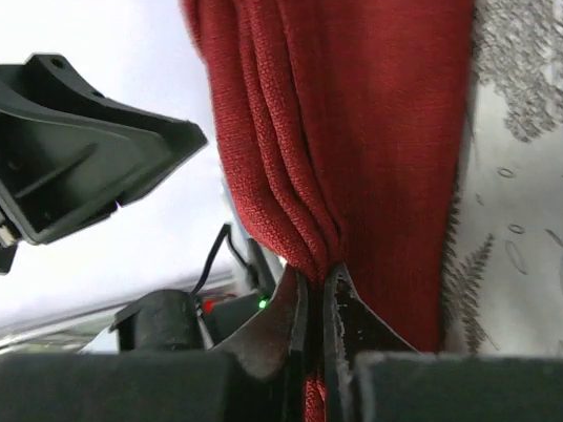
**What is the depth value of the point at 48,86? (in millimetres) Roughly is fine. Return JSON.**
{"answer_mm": 276}

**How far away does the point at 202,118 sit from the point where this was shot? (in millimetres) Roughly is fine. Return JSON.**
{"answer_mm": 656}

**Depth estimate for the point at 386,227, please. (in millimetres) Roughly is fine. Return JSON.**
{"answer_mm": 141}

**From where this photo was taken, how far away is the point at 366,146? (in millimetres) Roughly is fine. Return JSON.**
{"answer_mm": 132}

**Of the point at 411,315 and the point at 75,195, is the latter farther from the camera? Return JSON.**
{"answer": true}

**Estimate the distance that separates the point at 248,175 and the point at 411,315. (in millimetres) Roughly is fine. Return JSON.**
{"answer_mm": 76}

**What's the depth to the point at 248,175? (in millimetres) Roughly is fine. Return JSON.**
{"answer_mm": 125}

